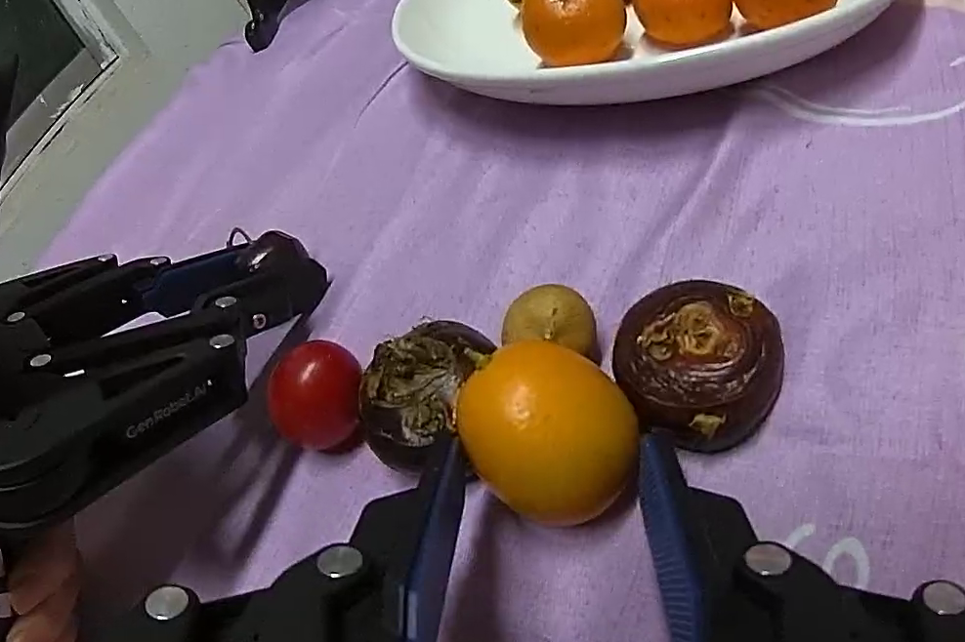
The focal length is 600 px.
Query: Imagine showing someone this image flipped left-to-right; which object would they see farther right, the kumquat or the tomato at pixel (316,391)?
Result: the tomato
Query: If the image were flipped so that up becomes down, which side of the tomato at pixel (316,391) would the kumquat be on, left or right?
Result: right
